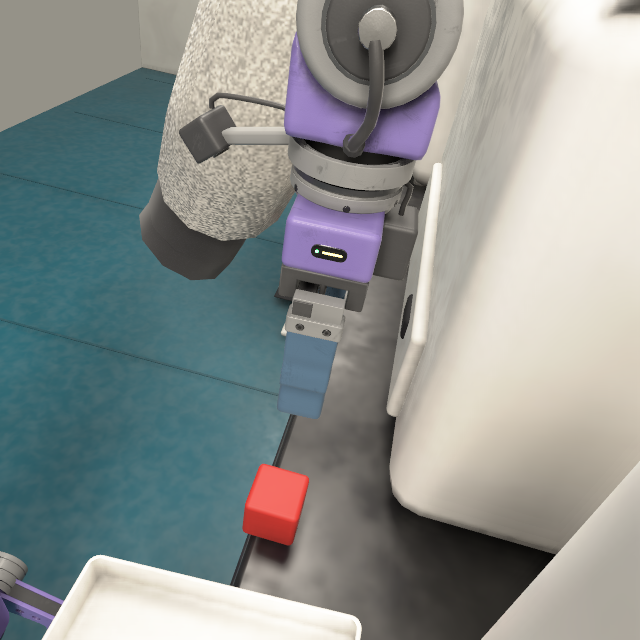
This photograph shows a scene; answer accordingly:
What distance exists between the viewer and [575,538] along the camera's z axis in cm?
14.5

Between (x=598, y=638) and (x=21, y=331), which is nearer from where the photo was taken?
(x=598, y=638)

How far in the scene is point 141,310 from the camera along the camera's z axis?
2.131 meters

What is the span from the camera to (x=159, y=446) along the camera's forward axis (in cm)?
165.0

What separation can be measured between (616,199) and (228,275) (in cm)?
218.9

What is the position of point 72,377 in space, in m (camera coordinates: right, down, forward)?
(-0.853, 0.198, 1.810)

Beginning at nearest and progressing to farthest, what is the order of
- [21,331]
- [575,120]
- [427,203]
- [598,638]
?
[598,638]
[575,120]
[427,203]
[21,331]

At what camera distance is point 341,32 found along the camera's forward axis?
0.213 metres

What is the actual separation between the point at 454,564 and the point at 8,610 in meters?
0.942

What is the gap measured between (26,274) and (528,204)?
2.313m

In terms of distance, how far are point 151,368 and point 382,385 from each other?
1.386 meters

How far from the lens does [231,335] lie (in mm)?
2097

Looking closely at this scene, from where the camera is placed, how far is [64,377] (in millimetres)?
1805

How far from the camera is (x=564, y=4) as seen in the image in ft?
1.083

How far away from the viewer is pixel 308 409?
33.3cm

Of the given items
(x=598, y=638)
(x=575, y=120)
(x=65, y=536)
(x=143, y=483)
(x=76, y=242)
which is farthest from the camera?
(x=76, y=242)

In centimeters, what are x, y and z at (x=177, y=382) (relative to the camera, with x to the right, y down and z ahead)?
(-50.6, 22.2, 186.5)

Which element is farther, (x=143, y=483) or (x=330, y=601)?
(x=143, y=483)

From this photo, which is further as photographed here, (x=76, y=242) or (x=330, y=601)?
(x=76, y=242)

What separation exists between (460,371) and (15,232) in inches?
100.22

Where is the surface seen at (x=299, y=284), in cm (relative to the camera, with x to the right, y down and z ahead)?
(-1.1, -2.0, 29.0)

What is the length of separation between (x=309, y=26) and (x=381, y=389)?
0.530 meters

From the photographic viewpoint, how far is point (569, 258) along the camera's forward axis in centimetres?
33.1
